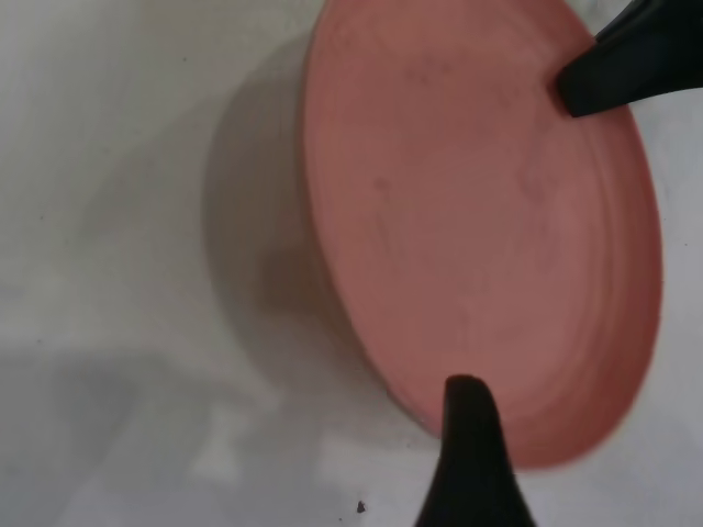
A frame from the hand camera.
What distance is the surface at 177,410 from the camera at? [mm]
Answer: Depth: 260 mm.
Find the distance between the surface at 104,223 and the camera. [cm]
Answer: 26.1 cm.
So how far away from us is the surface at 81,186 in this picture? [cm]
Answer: 26.0 cm from the camera.
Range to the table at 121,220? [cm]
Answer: About 26.4 cm.
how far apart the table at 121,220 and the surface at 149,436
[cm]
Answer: I'd say 8.4 cm.
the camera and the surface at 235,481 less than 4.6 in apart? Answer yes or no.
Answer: No
